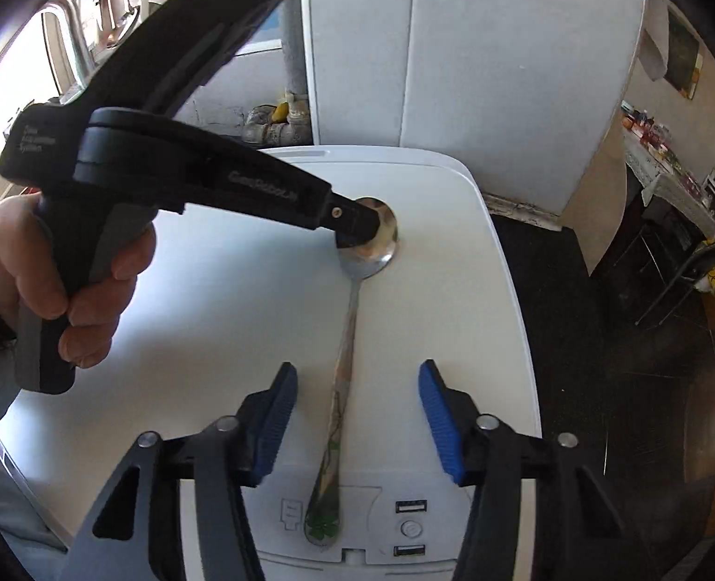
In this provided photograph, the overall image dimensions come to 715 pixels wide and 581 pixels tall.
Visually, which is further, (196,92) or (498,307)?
(196,92)

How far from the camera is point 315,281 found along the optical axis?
158 millimetres

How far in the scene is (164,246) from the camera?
180 millimetres

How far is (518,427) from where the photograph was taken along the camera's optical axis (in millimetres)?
109

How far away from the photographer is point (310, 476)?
101mm

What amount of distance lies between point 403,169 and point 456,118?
7.8 cm

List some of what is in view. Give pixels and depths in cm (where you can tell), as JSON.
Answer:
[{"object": "dark floor", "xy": [612, 359]}, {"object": "metal spoon", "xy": [352, 322], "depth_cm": 14.4}, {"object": "white wall", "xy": [473, 57]}]

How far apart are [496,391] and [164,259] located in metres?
0.226

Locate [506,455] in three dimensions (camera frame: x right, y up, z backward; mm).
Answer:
(41, -45, -60)

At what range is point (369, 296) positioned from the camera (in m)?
0.153

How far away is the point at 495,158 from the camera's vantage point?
0.783ft

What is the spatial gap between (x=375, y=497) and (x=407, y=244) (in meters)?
0.141

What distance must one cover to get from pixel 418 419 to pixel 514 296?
9.2 centimetres

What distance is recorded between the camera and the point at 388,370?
0.424 feet

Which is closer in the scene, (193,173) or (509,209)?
(193,173)

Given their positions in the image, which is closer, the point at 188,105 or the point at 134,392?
the point at 134,392

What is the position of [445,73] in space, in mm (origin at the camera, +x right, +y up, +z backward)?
(74, 186, -182)

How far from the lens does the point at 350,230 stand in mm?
147
